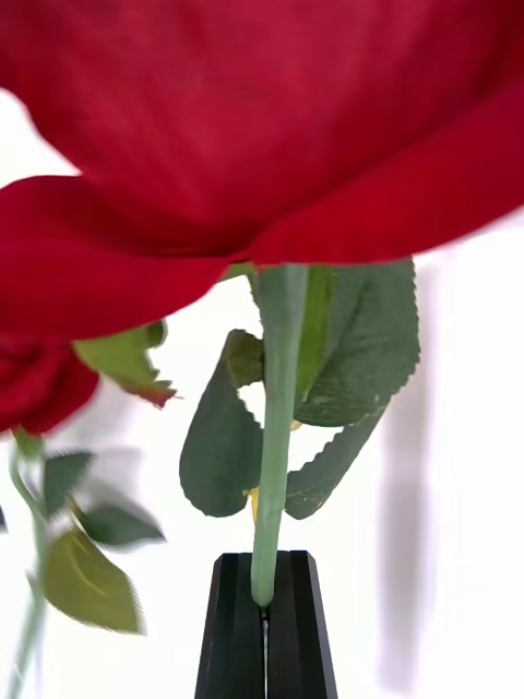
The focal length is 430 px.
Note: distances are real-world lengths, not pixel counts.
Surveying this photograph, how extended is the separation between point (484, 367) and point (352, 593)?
0.165 meters

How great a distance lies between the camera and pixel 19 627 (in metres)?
0.286

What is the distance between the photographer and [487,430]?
24.4 cm

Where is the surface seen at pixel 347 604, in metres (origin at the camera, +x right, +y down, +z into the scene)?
(0.059, 0.164, 0.275)

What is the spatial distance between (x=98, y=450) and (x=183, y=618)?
0.129 metres

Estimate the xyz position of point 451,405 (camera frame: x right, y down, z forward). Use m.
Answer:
(0.110, 0.031, 0.241)

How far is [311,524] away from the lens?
0.860 ft

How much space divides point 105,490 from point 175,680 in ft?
0.495

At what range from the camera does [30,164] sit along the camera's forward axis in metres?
0.219

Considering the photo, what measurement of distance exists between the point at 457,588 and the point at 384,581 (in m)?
0.046

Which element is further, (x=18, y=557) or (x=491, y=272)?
(x=18, y=557)

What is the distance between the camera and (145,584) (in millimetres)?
276

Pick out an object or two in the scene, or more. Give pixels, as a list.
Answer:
- bloom (273,121)

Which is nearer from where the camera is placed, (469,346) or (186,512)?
(469,346)

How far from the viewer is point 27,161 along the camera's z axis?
21.8 centimetres

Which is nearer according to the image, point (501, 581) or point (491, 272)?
point (491, 272)

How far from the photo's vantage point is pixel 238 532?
0.868 ft

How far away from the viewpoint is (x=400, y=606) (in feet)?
0.901
